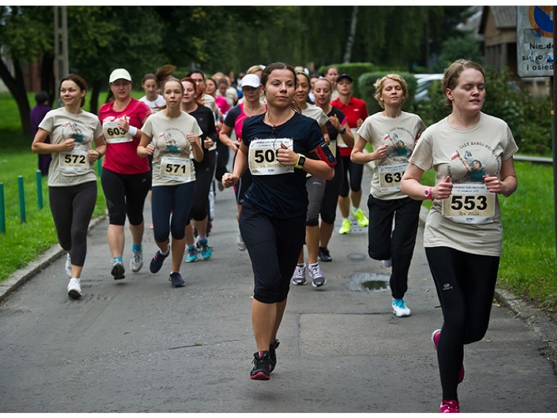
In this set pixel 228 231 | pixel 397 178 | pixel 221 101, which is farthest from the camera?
pixel 221 101

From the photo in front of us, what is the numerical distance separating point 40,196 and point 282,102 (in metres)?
10.6

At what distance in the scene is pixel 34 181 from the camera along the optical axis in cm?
2170

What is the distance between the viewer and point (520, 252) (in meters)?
10.5

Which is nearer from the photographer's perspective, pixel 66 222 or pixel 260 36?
pixel 66 222

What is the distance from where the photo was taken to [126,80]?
32.1ft

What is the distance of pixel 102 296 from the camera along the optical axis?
30.6 ft

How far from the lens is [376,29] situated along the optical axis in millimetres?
58878

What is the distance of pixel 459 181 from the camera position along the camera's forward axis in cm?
543

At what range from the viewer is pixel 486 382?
6.16 meters

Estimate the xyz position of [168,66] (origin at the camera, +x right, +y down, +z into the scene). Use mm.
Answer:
(-1148, -1492, 10821)

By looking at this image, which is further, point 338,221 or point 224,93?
point 224,93

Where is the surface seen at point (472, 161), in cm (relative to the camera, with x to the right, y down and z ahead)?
(101, -25, 539)

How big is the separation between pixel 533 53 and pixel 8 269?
5.49 metres

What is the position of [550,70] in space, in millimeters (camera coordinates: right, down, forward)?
(2281, -1162, 8717)

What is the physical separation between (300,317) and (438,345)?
2778 millimetres

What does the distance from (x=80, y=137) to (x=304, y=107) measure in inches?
79.6

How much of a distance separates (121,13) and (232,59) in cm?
995

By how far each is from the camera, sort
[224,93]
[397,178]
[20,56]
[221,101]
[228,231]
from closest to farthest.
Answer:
[397,178] → [228,231] → [221,101] → [224,93] → [20,56]

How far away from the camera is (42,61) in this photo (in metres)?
38.9

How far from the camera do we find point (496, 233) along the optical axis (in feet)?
17.9

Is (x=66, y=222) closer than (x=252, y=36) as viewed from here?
Yes

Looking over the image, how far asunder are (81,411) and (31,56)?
27.7 metres
